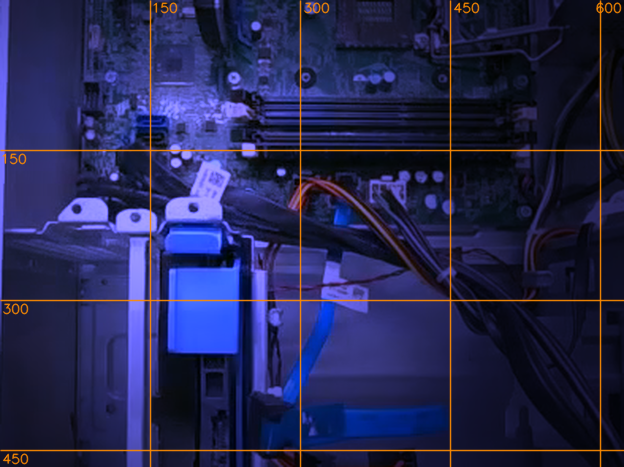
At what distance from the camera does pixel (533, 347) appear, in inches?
Approx. 10.0 in.
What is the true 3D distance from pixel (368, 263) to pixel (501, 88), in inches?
Approx. 5.3 in.
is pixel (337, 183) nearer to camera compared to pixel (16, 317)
No.
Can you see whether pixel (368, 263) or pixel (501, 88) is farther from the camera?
Pixel (501, 88).
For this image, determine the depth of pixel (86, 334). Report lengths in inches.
Approx. 13.6 in.
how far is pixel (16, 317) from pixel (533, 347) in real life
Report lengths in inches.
Approx. 8.3 in.
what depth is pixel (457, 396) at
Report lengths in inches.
Approx. 14.2 in.
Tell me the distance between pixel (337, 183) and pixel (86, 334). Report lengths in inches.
Approx. 6.5 in.
